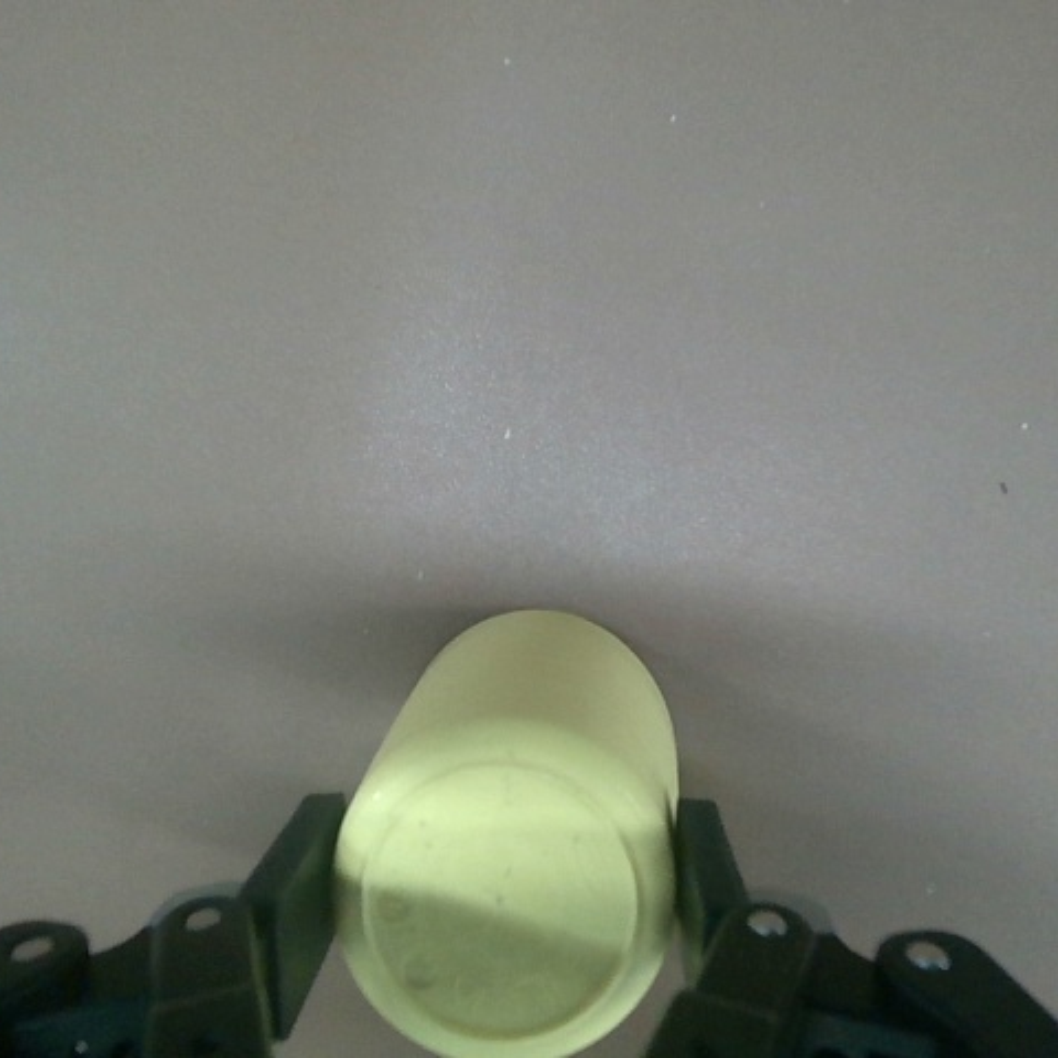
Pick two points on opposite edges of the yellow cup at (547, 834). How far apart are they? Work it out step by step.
Physical span ~ 5.2 cm
Opposite edges: (340, 834), (668, 834)
Apparent span = 668 - 340 = 328 px
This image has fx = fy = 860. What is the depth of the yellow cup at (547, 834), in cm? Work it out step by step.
Depth = focal length * physical span / apparent span = 860 * 5.2 / 328 = 13.6 cm
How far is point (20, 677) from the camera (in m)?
0.220
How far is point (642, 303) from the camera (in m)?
0.219
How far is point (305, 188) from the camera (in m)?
0.222
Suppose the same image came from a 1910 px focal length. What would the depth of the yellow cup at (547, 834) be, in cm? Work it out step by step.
Depth = focal length * physical span / apparent span = 1910 * 5.2 / 328 = 30.3 cm
